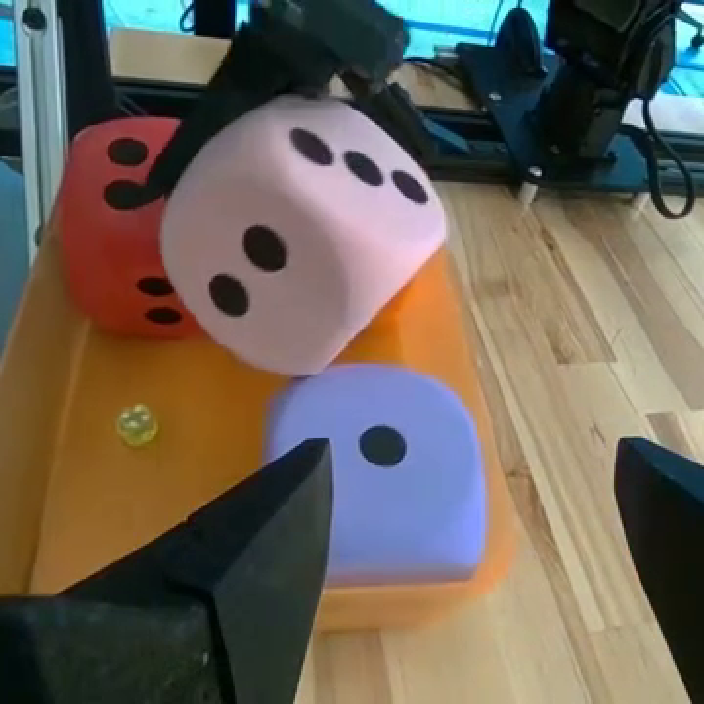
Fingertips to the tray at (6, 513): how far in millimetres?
214 mm

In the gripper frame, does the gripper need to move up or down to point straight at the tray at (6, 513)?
down

